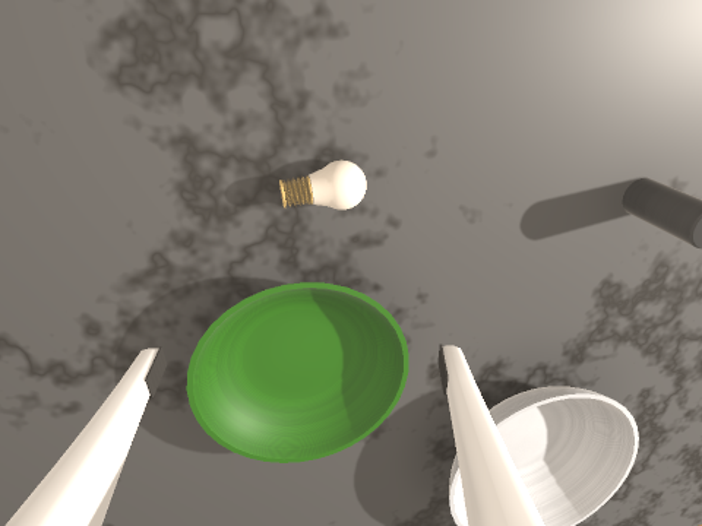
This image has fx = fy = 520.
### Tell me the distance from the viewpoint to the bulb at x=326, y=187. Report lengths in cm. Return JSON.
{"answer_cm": 23.8}

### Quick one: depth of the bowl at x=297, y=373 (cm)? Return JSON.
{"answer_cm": 30.0}

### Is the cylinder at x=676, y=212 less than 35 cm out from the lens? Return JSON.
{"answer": true}

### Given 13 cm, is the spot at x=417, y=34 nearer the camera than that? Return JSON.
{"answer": false}

